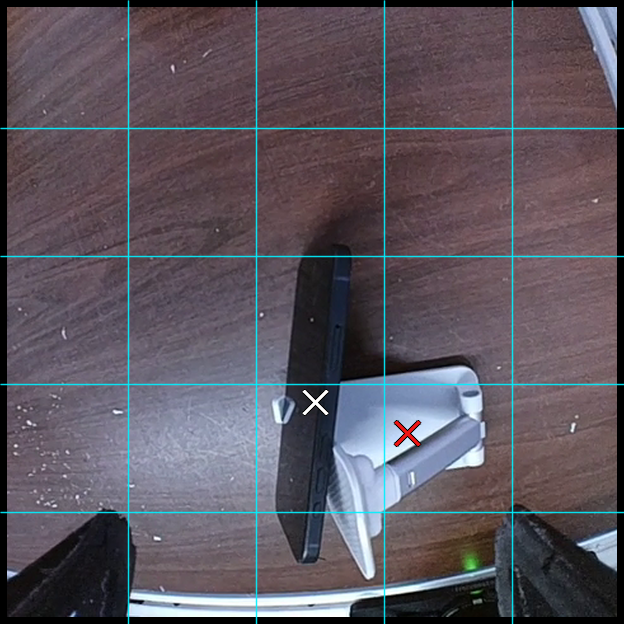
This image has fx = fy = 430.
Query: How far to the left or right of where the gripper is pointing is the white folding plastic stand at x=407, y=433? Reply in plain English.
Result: Measured left/right from the fingertips, the white folding plastic stand at x=407, y=433 sits 5.8 cm to the right.
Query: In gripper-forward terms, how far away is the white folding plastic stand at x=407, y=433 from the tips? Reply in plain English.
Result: In the gripper's forward direction, the gap from the tips to the white folding plastic stand at x=407, y=433 measures 12.9 cm.
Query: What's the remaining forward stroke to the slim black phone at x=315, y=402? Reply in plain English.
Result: The approach-axis offset between the TCP and the slim black phone at x=315, y=402 is 8.5 cm.
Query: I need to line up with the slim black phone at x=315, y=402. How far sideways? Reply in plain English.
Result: The side-to-side move that centers the gripper on the slim black phone at x=315, y=402 is 0.2 cm to the right.
